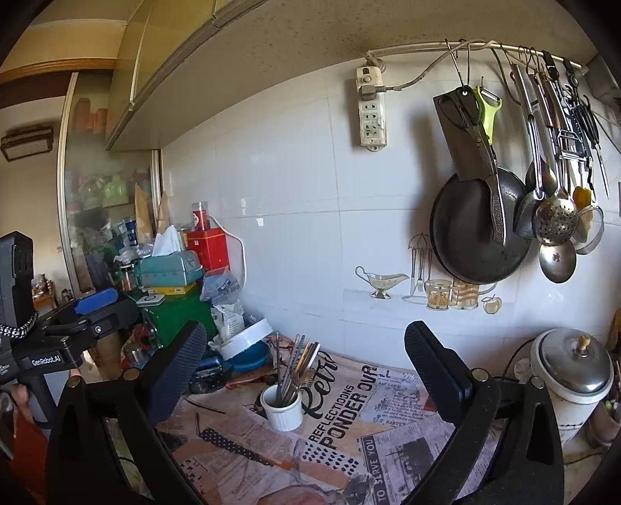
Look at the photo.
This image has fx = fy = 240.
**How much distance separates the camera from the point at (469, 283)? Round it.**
17 inches

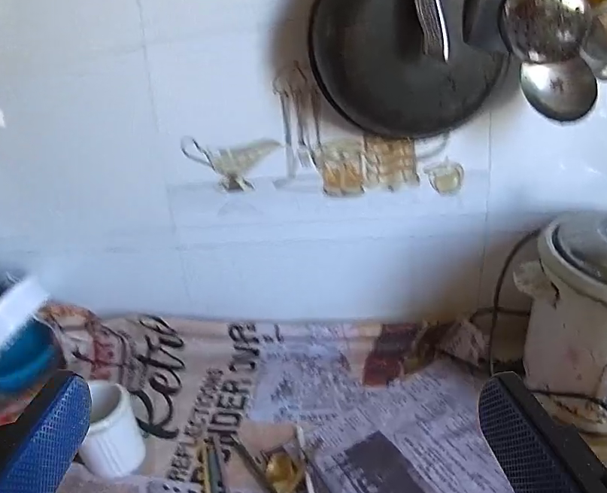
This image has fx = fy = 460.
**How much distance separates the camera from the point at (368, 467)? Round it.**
19 inches

